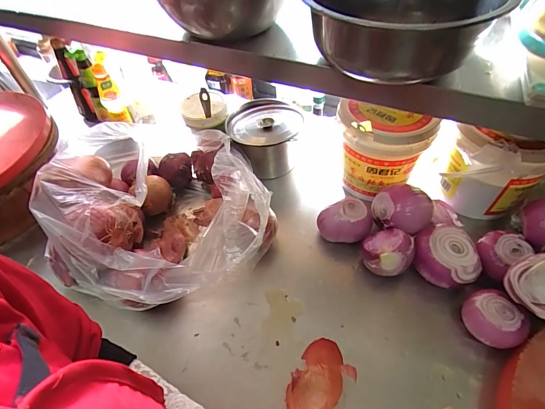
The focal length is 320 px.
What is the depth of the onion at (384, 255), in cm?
58.1
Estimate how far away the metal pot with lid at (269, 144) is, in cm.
74.7
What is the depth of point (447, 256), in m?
0.534
